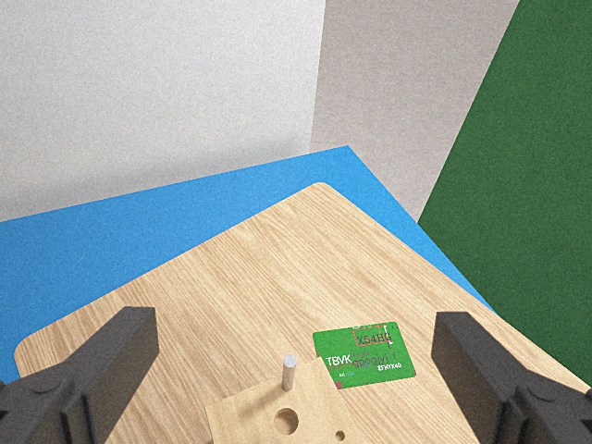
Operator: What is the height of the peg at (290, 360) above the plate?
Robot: 0.042 m
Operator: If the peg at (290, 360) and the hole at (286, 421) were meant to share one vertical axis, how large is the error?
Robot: 0.021 m
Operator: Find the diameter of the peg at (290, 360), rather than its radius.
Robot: 0.007 m
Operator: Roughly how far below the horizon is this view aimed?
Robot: 47°
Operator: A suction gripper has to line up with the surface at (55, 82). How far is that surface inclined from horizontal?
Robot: 90°
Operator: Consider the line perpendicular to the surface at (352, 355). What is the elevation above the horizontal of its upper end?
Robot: 90°
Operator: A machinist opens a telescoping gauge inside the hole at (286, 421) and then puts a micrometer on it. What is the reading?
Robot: 0.015 m
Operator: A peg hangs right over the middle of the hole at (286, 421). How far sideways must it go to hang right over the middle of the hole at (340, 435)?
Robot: 0.034 m
